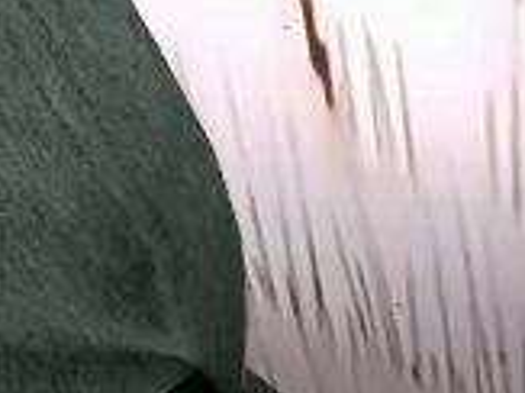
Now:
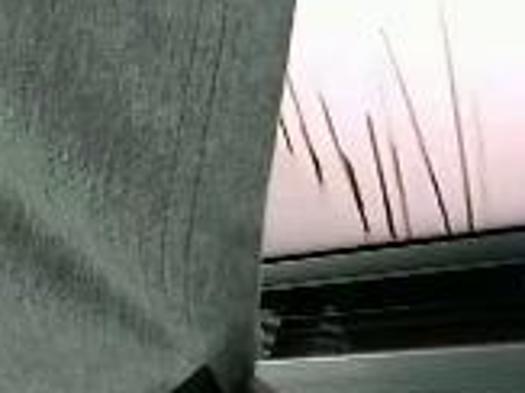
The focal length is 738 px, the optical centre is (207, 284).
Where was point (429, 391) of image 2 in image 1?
out of view
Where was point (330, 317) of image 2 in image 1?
out of view
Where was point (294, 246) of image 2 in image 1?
out of view
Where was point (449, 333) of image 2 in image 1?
out of view
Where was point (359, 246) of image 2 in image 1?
out of view
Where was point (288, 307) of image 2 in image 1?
out of view
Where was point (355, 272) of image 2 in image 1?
out of view
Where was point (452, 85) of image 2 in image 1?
out of view
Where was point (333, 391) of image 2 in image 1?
out of view
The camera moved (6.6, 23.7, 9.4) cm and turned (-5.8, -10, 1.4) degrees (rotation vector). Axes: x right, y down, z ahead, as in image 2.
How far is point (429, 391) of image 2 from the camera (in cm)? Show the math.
Match in image 1: out of view, so can't triangulate
Depth by eye ≈ 28.5 cm
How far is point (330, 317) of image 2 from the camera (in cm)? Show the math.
Match in image 1: out of view, so can't triangulate
Depth by eye ≈ 28.1 cm
